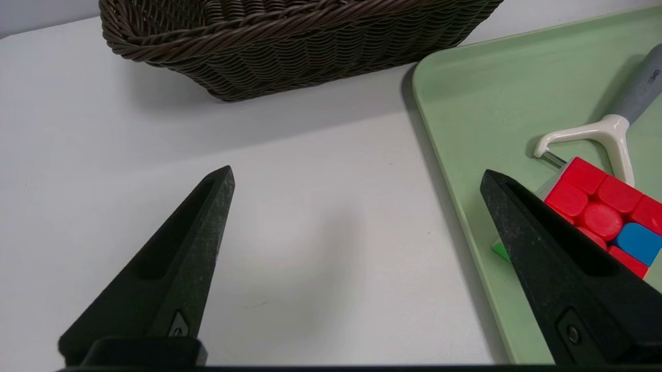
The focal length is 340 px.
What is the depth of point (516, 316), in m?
0.209
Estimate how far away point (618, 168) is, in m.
0.233
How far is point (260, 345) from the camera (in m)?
0.219
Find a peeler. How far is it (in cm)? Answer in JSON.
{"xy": [607, 130], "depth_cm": 23.8}
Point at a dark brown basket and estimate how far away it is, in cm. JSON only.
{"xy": [256, 48], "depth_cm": 22.0}
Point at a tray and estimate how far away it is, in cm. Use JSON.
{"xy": [523, 86], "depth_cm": 27.7}
